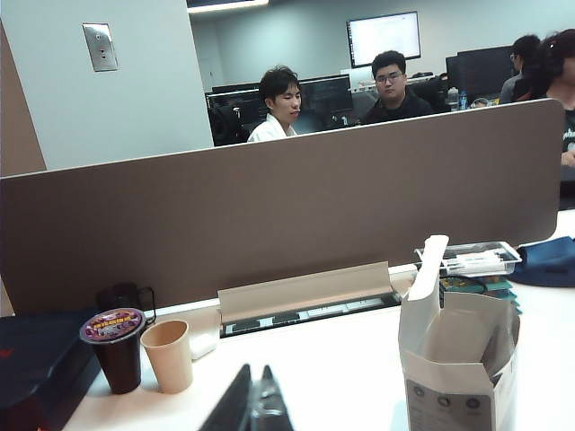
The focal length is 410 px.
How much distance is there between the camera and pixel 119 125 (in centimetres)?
208.5

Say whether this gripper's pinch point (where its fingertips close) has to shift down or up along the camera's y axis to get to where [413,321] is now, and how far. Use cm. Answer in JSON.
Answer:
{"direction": "down", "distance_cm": 5.9}

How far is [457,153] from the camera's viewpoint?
86.8 centimetres

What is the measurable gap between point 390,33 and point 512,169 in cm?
290.3

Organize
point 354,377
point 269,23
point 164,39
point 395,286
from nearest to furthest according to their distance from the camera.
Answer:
point 354,377 → point 395,286 → point 164,39 → point 269,23

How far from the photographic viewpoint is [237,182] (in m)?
0.83

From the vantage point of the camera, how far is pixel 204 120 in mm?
2507

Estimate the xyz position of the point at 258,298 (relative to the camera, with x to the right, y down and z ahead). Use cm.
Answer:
(-7.9, 17.4, 86.7)

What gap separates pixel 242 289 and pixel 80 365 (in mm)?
320

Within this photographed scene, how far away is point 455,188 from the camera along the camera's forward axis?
89.1cm

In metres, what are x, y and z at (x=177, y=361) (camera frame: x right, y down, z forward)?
(-0.181, 0.223, 0.629)

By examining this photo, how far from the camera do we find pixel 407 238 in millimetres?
913

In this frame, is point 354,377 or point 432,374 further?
point 354,377

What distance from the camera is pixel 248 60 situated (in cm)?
394.9

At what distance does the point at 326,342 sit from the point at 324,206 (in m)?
0.28

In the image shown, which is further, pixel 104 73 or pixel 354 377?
pixel 104 73

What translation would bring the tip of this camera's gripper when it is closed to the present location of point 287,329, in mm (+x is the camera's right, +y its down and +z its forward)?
(-6, 178, 687)

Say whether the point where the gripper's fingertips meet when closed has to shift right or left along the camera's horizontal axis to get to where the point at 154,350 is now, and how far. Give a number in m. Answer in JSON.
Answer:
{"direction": "left", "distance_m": 0.200}

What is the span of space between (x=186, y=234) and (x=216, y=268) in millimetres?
98

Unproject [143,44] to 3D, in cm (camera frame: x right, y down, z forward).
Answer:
(-79.4, -90.1, 214.3)

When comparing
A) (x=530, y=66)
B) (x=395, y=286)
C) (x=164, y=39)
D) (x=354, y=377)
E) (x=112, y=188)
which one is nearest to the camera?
(x=354, y=377)

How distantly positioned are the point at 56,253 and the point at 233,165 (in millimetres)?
396

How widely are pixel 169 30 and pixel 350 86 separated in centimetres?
176.8

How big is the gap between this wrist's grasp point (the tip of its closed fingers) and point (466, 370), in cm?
32.2

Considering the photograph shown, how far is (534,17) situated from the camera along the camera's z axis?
139.14 inches

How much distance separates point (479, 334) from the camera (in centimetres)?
46.9
